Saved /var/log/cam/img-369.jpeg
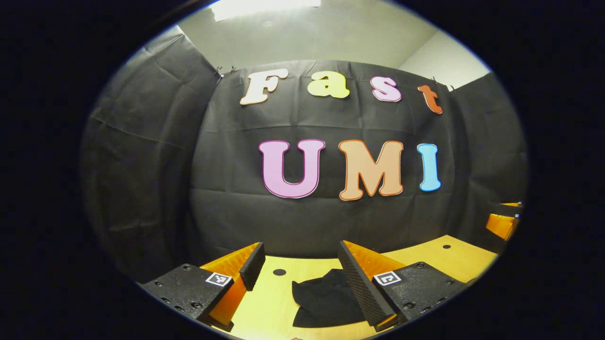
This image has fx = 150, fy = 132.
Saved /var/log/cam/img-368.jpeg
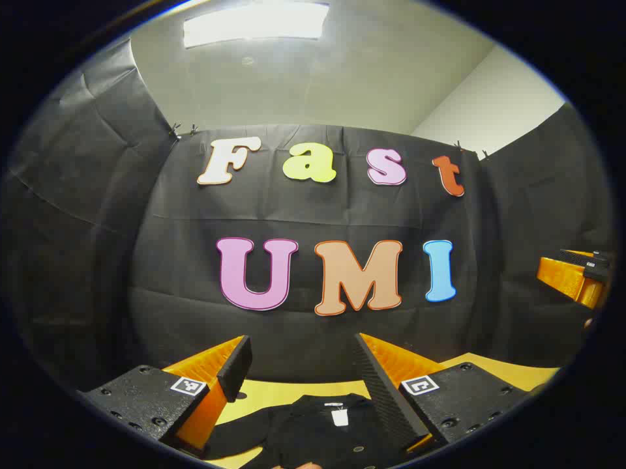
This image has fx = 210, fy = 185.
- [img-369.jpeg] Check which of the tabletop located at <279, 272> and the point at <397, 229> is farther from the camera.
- the point at <397, 229>
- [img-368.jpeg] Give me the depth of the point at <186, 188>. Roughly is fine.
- 0.80 m
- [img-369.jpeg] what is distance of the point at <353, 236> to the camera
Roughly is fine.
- 0.60 m
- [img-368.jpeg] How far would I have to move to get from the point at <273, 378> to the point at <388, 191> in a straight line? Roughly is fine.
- 0.94 m
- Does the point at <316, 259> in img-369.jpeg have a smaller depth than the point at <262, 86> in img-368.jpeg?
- yes
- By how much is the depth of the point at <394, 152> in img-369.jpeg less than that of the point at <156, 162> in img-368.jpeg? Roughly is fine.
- 0.17 m
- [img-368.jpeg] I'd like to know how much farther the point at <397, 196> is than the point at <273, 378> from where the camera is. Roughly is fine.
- 0.25 m
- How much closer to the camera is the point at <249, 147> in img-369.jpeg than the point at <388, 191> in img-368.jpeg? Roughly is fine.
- 0.12 m
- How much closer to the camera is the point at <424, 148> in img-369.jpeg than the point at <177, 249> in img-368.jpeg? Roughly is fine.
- 0.13 m
